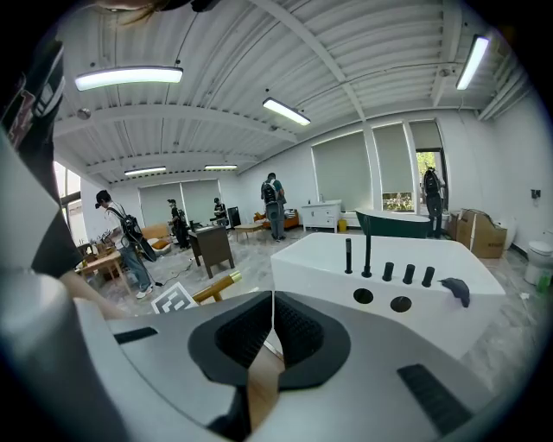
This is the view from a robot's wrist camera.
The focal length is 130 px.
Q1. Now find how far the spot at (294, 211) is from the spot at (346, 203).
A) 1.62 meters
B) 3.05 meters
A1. A

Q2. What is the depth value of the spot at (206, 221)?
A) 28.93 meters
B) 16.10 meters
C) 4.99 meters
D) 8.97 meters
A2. C

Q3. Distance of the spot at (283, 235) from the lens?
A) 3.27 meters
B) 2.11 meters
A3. A

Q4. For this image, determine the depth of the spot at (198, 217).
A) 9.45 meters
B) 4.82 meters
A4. B

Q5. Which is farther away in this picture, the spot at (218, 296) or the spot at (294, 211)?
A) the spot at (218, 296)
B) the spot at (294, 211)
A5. B

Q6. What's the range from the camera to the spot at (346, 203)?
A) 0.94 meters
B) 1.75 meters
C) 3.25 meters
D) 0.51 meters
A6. C

